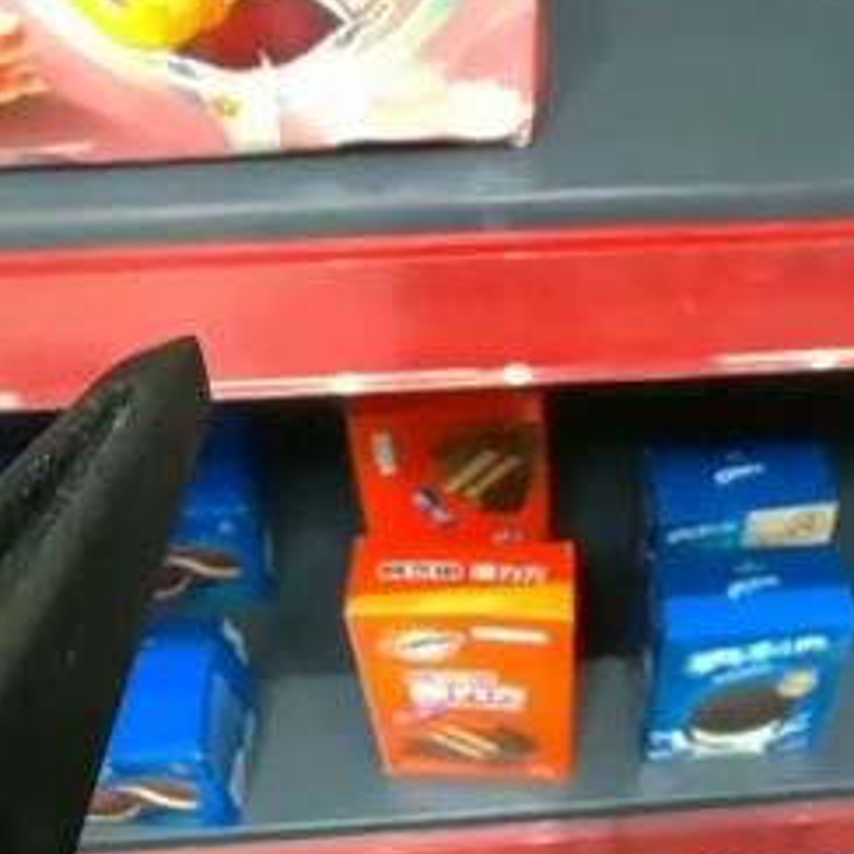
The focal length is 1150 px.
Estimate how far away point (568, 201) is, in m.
0.286
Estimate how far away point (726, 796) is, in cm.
60.4
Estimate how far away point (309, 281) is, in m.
0.285
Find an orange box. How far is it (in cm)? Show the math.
Position in the image: (463, 614)
Endpoints: (358, 658), (572, 658)
Size in the image = 572 - 358 = 214 px
Real size ≈ 9.5 cm
Distance = focal length * real size / size in the image = 1150 * 9.5 / 214 = 51.1 cm
